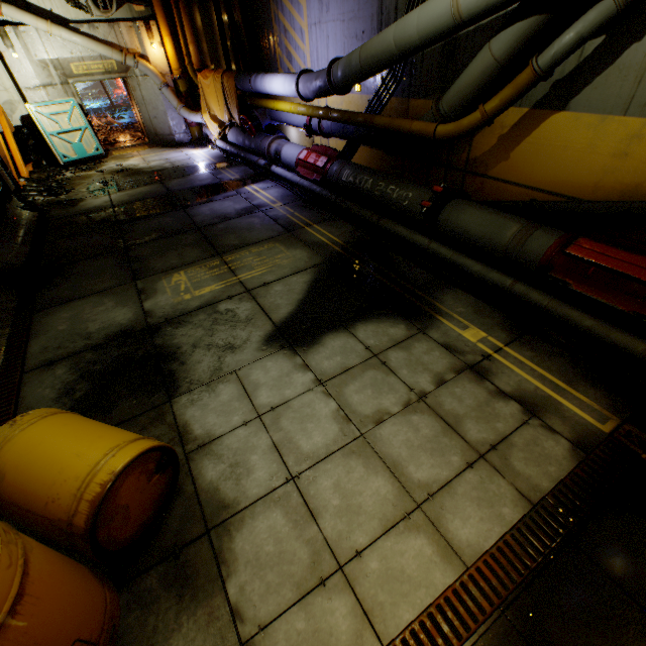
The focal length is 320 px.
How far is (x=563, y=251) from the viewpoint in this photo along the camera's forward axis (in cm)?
398

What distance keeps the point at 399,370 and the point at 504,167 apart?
4.20m

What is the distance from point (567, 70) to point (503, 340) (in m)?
3.69

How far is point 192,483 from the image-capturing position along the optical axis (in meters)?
2.84

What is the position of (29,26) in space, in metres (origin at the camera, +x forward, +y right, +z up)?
(10.77, -9.77, 9.87)

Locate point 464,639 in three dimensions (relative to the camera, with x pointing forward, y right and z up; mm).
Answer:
(1985, 872, -1945)

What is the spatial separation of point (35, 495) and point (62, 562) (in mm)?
548

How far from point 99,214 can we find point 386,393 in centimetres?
869

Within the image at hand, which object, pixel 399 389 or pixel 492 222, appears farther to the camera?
pixel 492 222

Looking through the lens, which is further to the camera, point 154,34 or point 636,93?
point 154,34

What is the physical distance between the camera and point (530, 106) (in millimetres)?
4750

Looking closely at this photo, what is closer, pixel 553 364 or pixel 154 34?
pixel 553 364

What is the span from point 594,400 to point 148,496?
13.5 feet

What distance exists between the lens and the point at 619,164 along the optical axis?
4.16 m

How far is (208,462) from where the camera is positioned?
2.98 m

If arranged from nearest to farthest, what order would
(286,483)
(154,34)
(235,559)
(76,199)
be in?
(235,559)
(286,483)
(76,199)
(154,34)

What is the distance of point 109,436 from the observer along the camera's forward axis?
2428 mm

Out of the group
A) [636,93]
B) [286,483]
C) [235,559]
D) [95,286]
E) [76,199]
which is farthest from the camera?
[76,199]

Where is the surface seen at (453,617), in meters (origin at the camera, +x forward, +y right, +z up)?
(2.06, 0.83, -1.88)

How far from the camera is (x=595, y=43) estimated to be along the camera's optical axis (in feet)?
12.9

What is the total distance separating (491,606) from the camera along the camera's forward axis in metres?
2.09

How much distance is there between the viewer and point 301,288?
5.06 m

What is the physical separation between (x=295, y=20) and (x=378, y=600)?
11.8m
